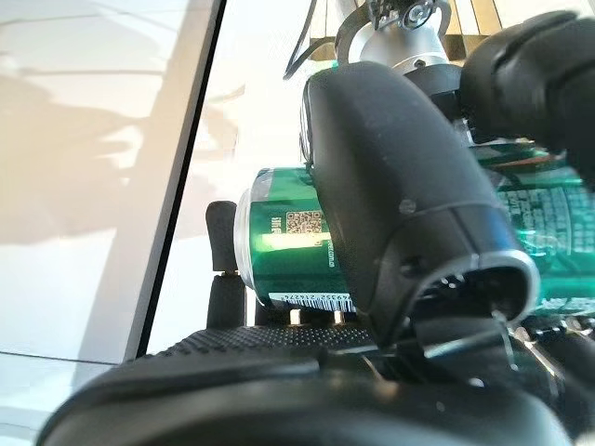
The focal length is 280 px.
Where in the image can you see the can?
[278,242]

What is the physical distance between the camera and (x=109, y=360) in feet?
0.761

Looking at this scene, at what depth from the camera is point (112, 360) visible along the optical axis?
0.760ft
